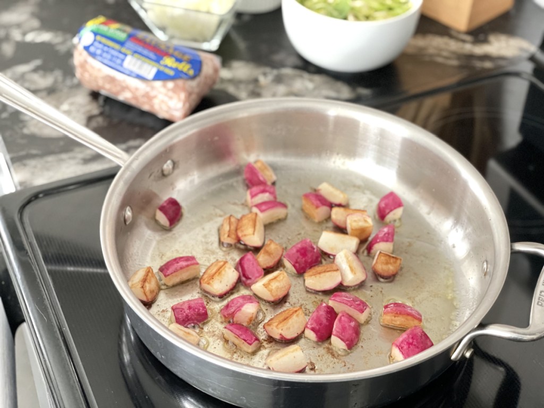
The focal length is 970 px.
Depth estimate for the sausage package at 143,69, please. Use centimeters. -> 84.5 cm
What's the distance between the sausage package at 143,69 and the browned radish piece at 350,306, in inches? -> 11.9 in
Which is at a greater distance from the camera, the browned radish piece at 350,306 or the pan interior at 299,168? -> The pan interior
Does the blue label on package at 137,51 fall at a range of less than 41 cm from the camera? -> No
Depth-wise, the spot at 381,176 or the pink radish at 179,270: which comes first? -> The pink radish at 179,270
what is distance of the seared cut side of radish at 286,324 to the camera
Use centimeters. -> 66.3 cm
